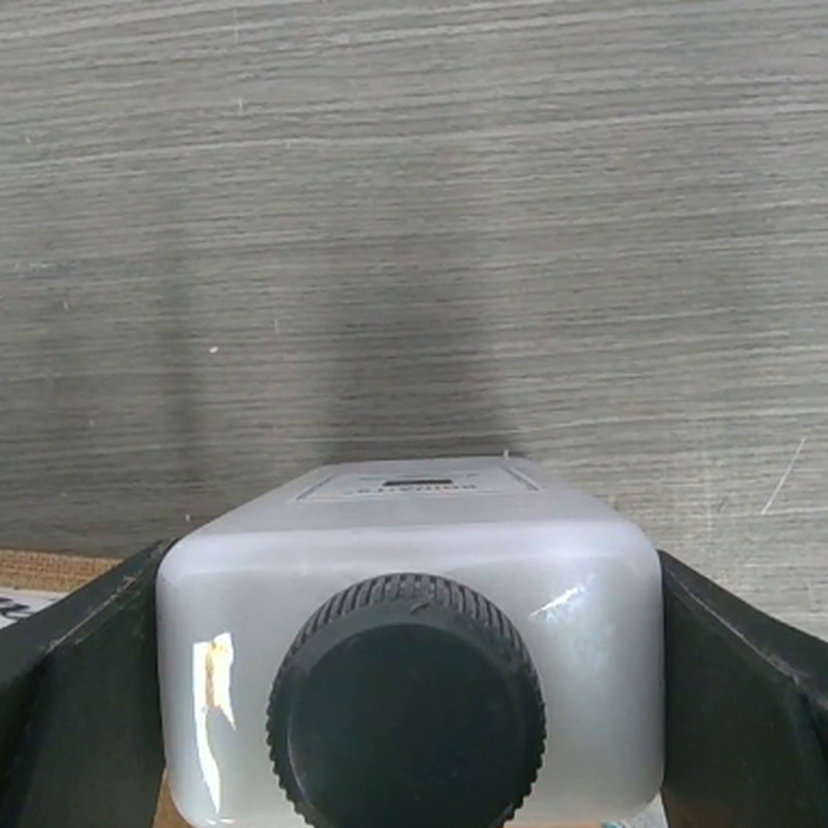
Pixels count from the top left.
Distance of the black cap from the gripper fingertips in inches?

2 inches

